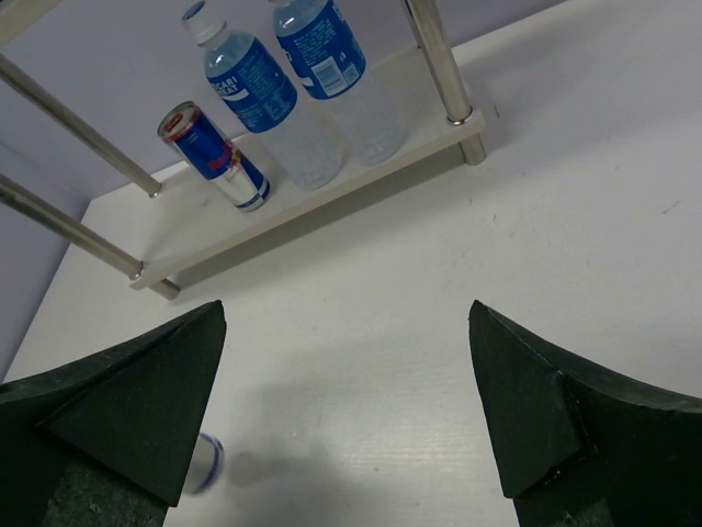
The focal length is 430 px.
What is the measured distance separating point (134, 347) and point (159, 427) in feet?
0.067

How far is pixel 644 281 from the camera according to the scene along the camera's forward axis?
0.350m

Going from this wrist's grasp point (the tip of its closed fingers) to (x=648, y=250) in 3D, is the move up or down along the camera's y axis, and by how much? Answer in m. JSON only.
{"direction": "up", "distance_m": 0.027}

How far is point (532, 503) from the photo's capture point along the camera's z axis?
0.305ft

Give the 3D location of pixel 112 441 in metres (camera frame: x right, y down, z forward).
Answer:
(-0.049, 0.036, 0.084)

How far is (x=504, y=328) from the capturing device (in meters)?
0.113

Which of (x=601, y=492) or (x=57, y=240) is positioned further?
(x=57, y=240)

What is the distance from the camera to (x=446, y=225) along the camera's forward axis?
18.46 inches

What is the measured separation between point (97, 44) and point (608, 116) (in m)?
0.718

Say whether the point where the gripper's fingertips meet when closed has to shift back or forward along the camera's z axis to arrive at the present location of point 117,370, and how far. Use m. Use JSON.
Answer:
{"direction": "back", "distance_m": 0.063}

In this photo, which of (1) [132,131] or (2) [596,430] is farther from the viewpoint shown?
(1) [132,131]

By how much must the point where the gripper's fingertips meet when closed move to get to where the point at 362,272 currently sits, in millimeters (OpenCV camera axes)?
(8, -5, 340)

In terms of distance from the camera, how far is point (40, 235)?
0.845 meters

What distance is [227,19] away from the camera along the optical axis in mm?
609

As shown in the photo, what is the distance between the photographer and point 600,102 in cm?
46.2

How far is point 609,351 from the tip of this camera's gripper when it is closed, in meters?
0.279

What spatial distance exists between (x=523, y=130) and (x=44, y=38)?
0.712 metres

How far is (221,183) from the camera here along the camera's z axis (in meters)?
0.493

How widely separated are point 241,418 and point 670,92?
55.7 centimetres

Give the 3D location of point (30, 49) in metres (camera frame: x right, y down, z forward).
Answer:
(-0.514, -0.329, 0.664)

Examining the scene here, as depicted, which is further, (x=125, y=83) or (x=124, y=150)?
(x=124, y=150)

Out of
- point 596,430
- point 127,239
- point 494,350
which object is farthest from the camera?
point 127,239

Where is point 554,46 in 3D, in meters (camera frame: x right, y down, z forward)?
(0.246, -0.272, 0.540)

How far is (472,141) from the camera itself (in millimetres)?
469

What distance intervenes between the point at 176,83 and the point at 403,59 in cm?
38.9

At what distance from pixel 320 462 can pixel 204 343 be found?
0.310 metres

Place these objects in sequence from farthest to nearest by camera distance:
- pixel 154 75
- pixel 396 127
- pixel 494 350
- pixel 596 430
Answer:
pixel 154 75 > pixel 396 127 > pixel 494 350 > pixel 596 430
